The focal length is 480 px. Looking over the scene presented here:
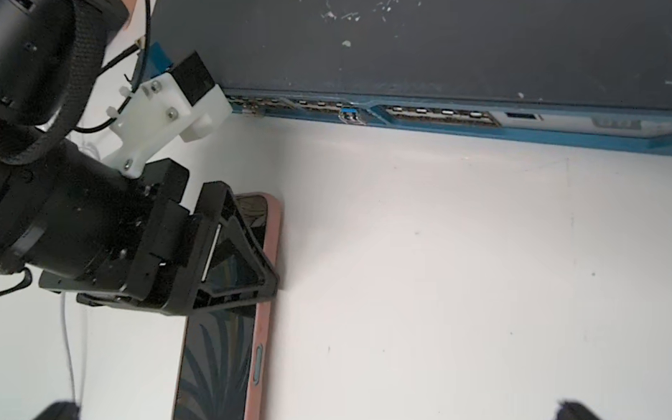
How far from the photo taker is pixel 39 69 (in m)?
0.173

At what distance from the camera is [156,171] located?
0.791 ft

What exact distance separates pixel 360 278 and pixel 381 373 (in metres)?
0.048

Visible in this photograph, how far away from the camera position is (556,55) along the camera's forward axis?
196 mm

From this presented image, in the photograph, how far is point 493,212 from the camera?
24.4 centimetres

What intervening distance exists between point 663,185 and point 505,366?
9.8 cm

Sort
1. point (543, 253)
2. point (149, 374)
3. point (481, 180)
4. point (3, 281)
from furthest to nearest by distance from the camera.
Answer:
point (3, 281) > point (149, 374) > point (481, 180) > point (543, 253)

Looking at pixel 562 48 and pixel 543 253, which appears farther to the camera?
pixel 543 253

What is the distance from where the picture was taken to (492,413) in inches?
9.12

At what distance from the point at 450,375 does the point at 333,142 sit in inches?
5.61

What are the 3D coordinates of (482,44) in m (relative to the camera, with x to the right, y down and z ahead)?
(0.066, -0.070, 0.215)

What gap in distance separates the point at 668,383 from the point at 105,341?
388 millimetres

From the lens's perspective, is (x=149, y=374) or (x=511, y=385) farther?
(x=149, y=374)

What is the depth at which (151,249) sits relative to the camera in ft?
0.760

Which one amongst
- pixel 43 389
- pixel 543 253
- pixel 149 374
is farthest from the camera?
pixel 43 389

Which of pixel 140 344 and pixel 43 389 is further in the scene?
pixel 43 389

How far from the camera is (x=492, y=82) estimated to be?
8.24 inches

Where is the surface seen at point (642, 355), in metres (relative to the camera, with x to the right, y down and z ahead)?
(0.120, 0.052, 0.204)

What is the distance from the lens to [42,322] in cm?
48.1

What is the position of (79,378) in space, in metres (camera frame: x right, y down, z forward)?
(-0.223, 0.134, 0.425)

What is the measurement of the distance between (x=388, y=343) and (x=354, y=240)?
0.185 ft

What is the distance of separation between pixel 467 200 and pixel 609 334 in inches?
3.16

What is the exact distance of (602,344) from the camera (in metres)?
0.212
